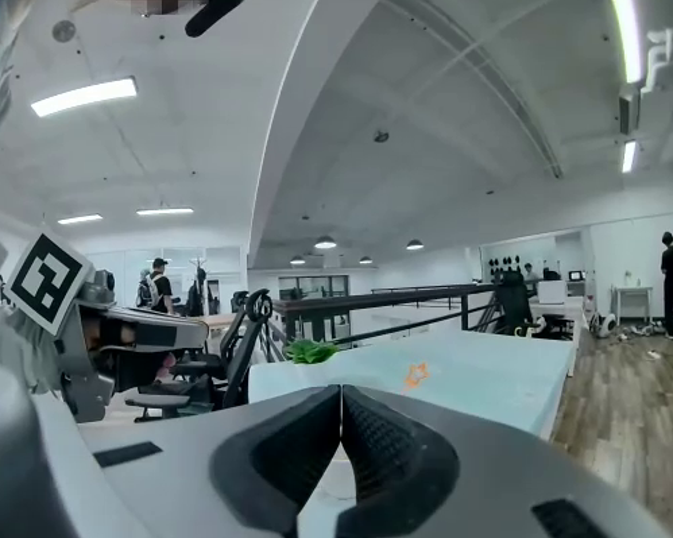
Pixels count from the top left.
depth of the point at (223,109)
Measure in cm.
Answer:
~221.6 cm
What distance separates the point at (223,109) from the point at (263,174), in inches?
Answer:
~64.7 in
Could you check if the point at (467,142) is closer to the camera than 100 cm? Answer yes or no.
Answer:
no
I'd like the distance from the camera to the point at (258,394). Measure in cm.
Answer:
~53.2 cm
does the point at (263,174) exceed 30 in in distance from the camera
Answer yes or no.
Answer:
yes
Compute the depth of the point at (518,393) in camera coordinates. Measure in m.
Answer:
~0.355 m
